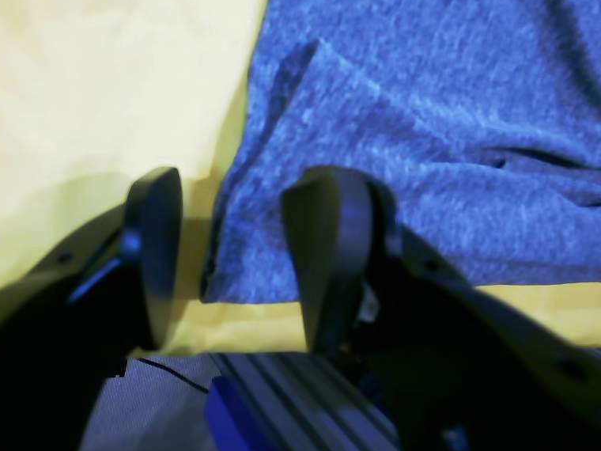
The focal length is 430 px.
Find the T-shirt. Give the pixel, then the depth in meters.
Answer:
(451, 85), 0.195 meters

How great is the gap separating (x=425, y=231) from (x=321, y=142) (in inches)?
2.42

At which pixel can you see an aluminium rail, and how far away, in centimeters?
(294, 418), 39.1 centimeters

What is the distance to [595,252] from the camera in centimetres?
23.5

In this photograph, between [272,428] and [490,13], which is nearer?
[490,13]

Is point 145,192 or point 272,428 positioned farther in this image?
point 272,428

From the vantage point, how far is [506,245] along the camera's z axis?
203mm

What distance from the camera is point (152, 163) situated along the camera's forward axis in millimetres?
136

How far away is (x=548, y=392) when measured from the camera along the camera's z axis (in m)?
0.060

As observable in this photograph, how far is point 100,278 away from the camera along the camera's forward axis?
0.077m

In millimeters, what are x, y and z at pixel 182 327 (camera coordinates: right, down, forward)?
(-45, 38, 159)

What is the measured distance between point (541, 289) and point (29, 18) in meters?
0.273

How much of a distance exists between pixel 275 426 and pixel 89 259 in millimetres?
366

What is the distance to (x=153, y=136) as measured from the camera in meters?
0.134

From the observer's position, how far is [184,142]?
0.457ft

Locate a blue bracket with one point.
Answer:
(247,441)

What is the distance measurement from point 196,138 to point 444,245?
111 mm

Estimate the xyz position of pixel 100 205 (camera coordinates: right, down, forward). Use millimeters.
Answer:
(-64, -6, 132)

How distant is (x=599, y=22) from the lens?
228mm

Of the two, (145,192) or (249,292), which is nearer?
(145,192)
